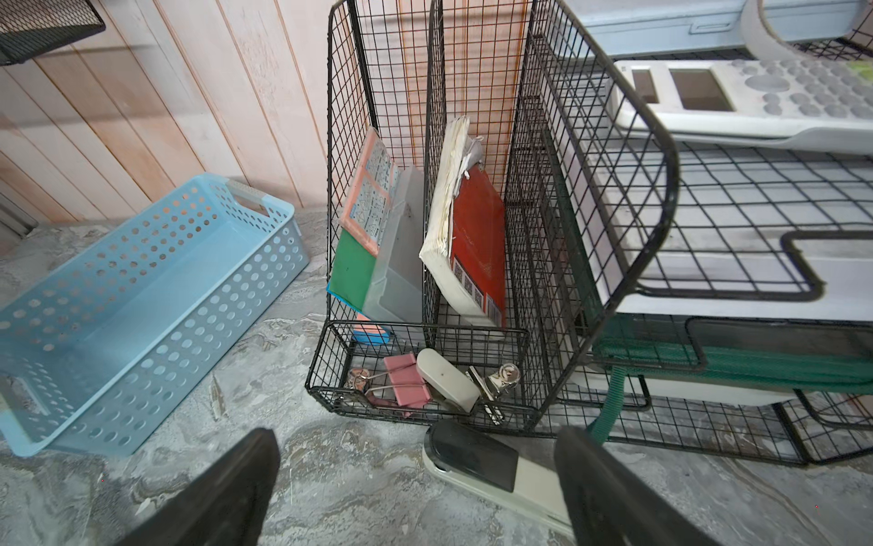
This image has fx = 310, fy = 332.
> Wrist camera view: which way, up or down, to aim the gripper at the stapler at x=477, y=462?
down
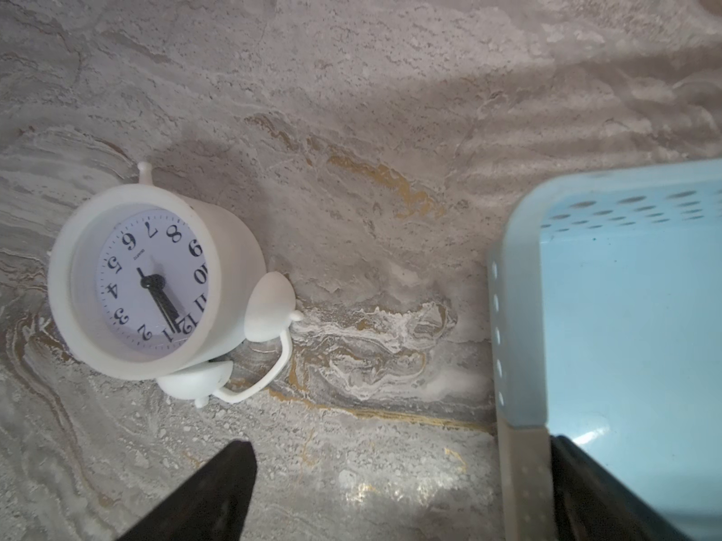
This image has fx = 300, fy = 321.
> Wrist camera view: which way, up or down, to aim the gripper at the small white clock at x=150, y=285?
up
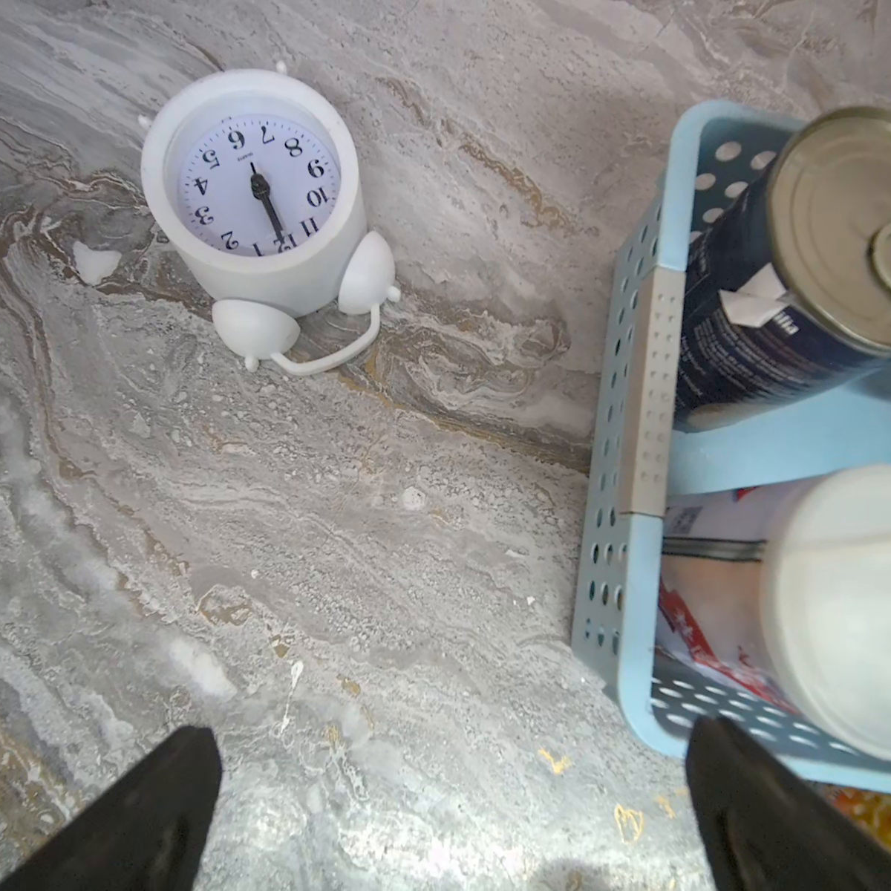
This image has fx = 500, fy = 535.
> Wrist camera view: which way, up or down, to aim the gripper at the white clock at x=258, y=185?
up
